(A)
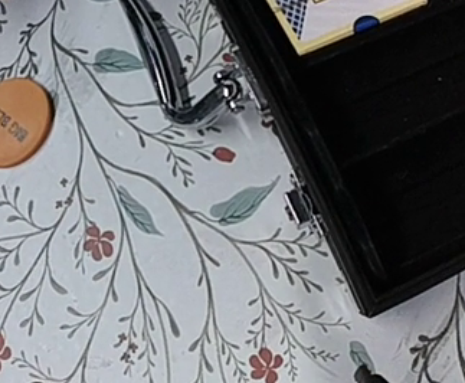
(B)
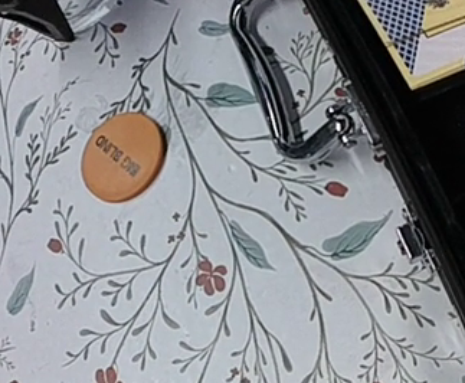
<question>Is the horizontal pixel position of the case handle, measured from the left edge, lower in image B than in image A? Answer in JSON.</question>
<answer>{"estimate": "no"}</answer>
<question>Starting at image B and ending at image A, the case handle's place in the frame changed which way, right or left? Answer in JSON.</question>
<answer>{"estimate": "left"}</answer>
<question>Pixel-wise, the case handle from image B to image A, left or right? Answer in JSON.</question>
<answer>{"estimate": "left"}</answer>
